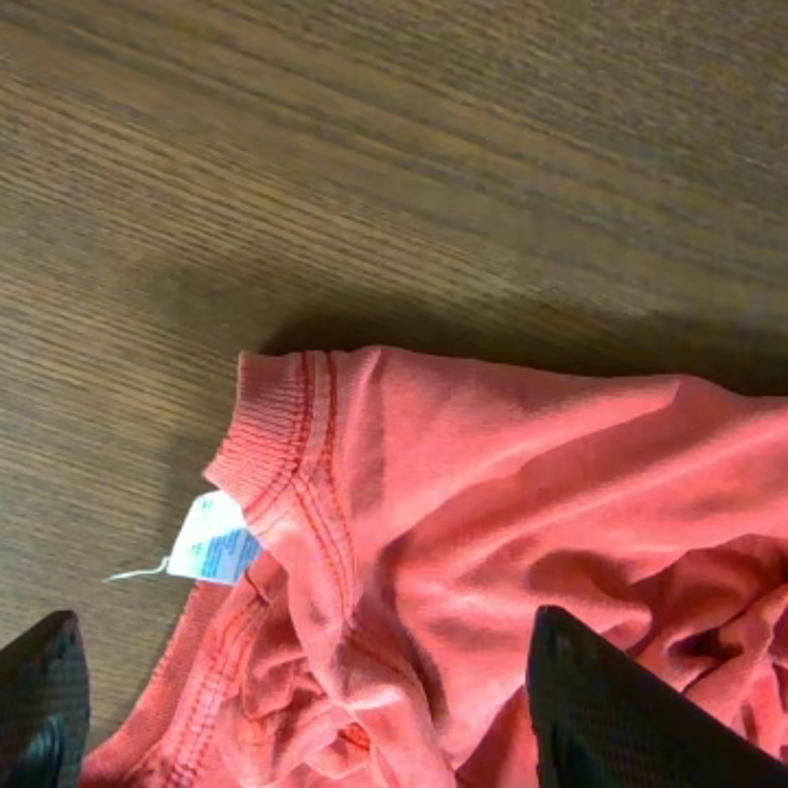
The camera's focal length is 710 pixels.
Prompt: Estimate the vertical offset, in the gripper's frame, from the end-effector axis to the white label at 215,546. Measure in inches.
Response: It's 2.1 in down.

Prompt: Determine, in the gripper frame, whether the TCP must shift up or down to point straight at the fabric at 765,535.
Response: The gripper should go down.

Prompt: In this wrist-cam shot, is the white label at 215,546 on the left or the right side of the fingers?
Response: From what I can see, left.

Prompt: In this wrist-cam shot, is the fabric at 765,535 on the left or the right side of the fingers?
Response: From what I can see, right.

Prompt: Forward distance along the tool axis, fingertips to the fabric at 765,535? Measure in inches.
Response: About 3.5 in, forward only.

